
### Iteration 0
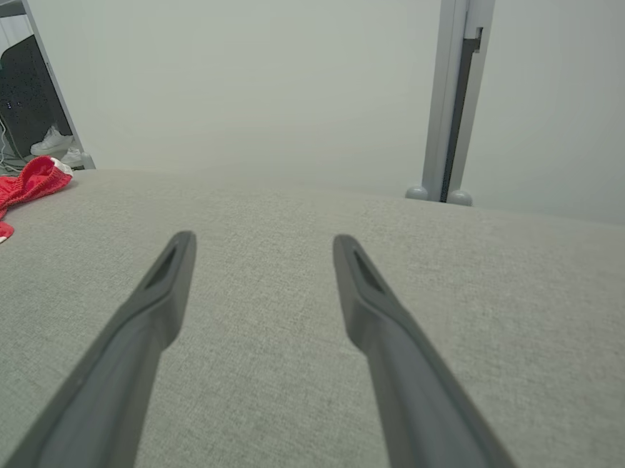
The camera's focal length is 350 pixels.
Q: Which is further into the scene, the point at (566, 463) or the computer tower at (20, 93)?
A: computer tower at (20, 93)
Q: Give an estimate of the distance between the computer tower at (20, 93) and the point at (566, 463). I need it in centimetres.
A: 231.8
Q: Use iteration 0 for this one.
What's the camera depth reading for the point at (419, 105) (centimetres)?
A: 58.7
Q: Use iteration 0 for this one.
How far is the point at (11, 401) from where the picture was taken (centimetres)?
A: 19.1

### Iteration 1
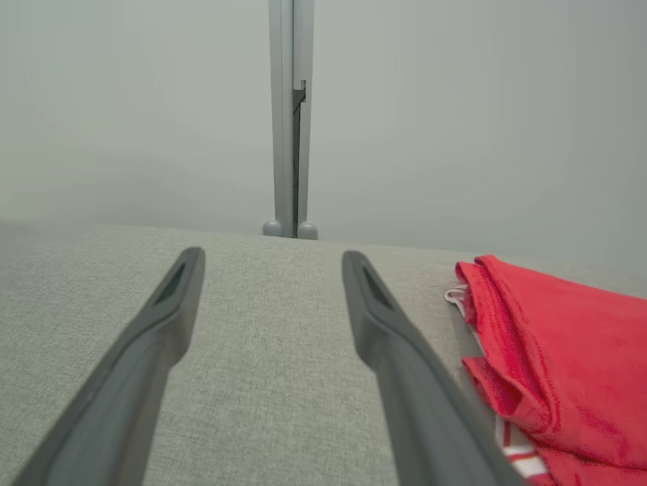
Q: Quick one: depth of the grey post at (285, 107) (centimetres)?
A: 58.3
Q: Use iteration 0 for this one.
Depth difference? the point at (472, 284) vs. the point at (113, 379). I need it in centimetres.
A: 20.1
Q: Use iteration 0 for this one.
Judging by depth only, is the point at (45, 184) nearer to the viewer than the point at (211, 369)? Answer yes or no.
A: No
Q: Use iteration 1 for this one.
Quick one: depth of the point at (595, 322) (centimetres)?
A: 25.9
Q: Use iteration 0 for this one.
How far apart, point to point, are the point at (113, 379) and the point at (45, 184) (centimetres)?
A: 52.8
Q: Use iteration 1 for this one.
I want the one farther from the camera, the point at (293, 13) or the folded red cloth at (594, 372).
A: point at (293, 13)
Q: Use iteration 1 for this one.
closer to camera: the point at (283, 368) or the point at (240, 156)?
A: point at (283, 368)
